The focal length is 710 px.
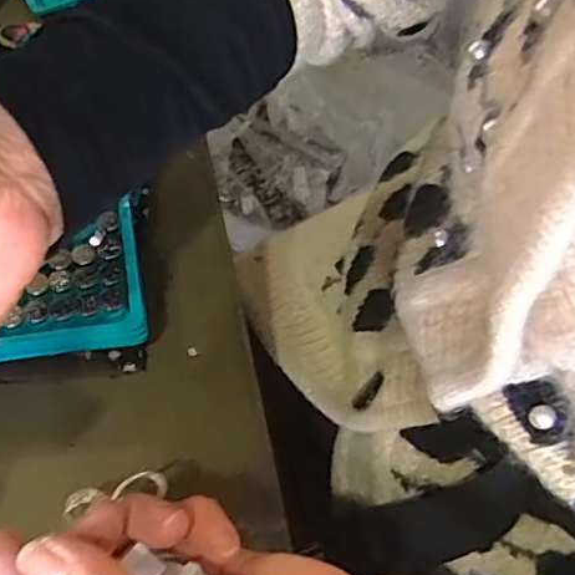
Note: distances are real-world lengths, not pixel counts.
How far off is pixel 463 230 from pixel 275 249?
21.7 cm

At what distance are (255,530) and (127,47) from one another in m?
0.20

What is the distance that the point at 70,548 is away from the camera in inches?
7.87

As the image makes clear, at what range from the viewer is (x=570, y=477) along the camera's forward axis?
24.6cm

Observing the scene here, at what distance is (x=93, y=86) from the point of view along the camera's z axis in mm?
255

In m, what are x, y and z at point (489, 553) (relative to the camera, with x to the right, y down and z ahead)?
(0.083, 0.113, 0.312)

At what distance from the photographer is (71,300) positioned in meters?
0.31

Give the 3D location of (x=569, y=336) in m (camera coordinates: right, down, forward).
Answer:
(0.073, 0.014, 0.205)

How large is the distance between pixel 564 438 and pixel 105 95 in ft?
0.65

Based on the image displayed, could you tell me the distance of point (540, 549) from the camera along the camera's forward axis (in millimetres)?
305

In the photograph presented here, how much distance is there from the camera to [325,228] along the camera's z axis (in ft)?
1.59

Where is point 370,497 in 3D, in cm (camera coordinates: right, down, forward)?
(3.8, 10.3, 35.1)

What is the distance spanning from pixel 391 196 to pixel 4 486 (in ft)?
0.86

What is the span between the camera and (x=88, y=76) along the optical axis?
25.2 cm

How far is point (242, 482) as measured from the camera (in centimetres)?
29.8

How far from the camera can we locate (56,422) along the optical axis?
1.007 feet
